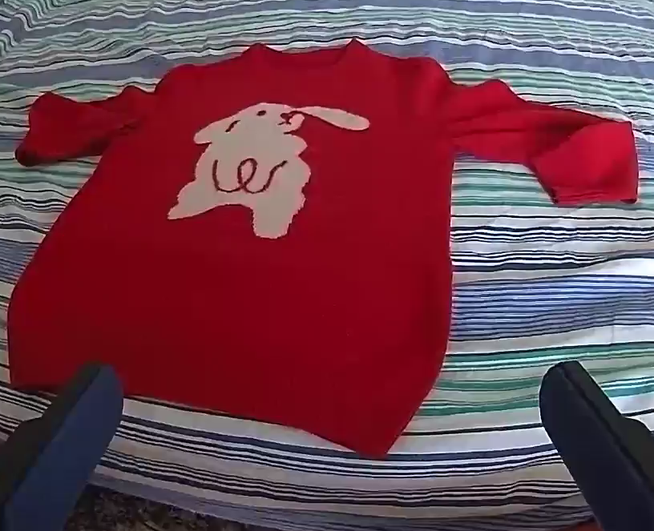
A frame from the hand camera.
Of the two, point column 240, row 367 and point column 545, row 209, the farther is point column 545, row 209.
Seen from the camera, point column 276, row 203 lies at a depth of 42.8 cm.
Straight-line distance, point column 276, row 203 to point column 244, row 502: 25.0 cm.
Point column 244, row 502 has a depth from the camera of 30.2 cm.
